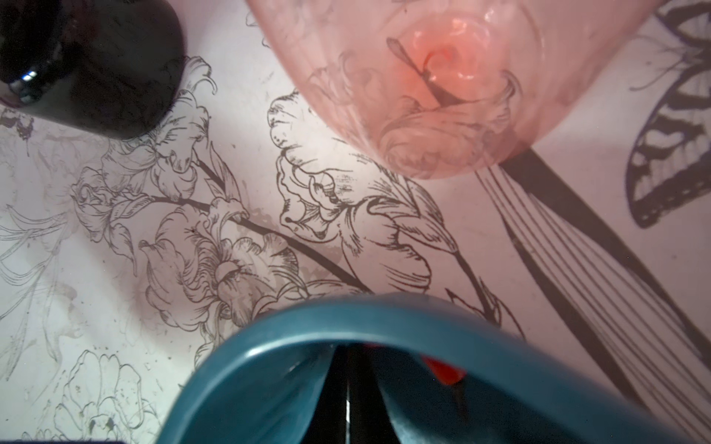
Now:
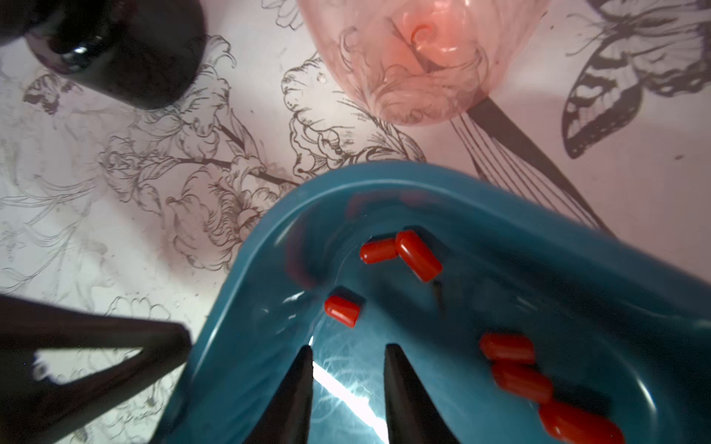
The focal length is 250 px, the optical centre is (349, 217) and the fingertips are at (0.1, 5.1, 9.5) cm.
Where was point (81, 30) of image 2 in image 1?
[28, 55]
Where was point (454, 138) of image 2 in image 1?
[479, 192]
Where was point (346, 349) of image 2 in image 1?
out of view
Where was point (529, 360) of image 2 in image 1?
out of view
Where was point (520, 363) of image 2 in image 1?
out of view
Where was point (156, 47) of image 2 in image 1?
[124, 72]
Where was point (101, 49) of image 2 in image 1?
[55, 76]
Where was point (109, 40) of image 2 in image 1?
[63, 65]
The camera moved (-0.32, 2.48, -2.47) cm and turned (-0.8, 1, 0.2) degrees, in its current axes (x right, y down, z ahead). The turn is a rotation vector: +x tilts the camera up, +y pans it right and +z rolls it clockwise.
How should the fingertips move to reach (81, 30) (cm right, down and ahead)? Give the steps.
Same point in image 1: (28, 55)
Lens distortion: small
Without the rotation = (28, 55) rotated by (0.8, -1, -0.2) degrees = (12, 47)
Shift in x = 12 - 81 = -69 px
Pixels from centre = 12 - 349 = -337 px
Depth = (focal length × move right - pixels from centre × move ahead) / shift = (250 × (-0.32) - (-337) × (-2.47)) / (-69) = (-80 - 832.39) / (-69) = -912.39 / (-69) = 13.2 cm
Right of the camera ≈ -14.2 cm
Down from the camera ≈ -9.2 cm
Offset = (right, down, depth) - fingertips = (-14.2, -9.2, 13.2) - (0.1, 5.1, 9.5) = (-14.3, -14.3, 3.7) cm
Between the fingers? no
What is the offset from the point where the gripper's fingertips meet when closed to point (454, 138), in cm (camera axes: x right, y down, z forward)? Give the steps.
Same point in image 1: (479, 192)
Lens distortion: small
Without the rotation = (479, 192) rotated by (0.8, -1, -0.2) degrees = (474, 188)
Shift in y = 188 - 138 = 50 px
Pixels from centre = 188 - 217 = -29 px
Depth = (focal length × move down - pixels from centre × move ahead) / shift = (250 × 2.48 - (-29) × (-2.47)) / 50 = (620 - 71.63) / 50 = 548.37 / 50 = 11.0 cm
Right of the camera ≈ 4.6 cm
Down from the camera ≈ -3.2 cm
Offset = (right, down, depth) - fingertips = (4.6, -3.2, 11.0) - (0.1, 5.1, 9.5) = (4.5, -8.3, 1.5) cm
Between the fingers? no
